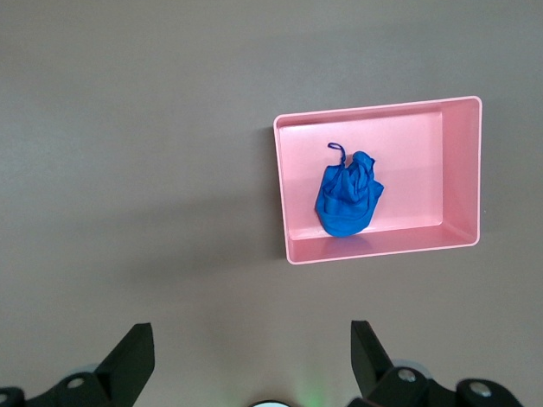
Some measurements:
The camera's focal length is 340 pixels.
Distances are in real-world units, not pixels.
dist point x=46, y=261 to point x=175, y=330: 286 mm
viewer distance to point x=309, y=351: 690 mm
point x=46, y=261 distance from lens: 652 mm
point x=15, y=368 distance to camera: 699 mm
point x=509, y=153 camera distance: 610 mm
